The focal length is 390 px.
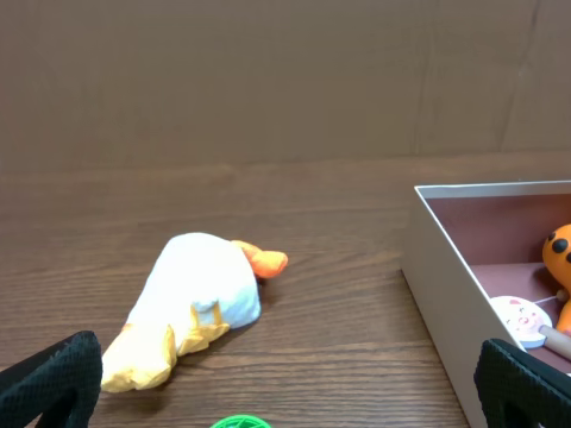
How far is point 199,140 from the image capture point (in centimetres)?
59.2

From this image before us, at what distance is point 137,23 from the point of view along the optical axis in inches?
19.84

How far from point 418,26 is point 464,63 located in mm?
91

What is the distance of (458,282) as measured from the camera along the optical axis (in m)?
0.251

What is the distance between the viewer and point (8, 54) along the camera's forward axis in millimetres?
516

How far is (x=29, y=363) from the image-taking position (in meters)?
0.075

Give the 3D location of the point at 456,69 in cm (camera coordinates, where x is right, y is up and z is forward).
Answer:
(24.8, 21.0, 55.5)

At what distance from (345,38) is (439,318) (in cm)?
39.9

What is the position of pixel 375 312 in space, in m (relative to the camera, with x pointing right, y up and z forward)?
(0.078, -0.085, 0.334)

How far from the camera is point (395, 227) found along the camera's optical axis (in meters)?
0.445

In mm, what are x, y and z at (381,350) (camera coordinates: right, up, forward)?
(75, -106, 299)

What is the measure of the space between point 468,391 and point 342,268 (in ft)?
0.544

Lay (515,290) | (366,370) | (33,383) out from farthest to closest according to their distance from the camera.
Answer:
(515,290)
(366,370)
(33,383)

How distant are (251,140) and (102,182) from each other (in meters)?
0.228

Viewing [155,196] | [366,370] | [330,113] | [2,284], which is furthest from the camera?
[330,113]

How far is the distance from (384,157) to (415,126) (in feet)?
0.217

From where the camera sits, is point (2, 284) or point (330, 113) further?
point (330, 113)

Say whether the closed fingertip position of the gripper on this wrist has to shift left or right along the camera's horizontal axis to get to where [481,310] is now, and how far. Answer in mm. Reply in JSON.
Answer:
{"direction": "right", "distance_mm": 114}

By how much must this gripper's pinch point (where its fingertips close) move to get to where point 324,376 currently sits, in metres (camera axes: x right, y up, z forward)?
(0.028, -0.085, 0.186)

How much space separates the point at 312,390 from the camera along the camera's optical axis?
0.271 m

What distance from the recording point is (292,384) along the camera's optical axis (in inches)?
10.88

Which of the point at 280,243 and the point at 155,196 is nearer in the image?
the point at 280,243

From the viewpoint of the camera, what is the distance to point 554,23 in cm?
52.8

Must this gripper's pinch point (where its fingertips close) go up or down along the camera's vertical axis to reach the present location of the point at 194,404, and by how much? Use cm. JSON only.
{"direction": "down", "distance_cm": 9.7}

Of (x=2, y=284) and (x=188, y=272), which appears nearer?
(x=188, y=272)

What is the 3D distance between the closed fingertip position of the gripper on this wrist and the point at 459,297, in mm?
194

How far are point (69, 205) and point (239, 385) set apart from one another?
0.372m
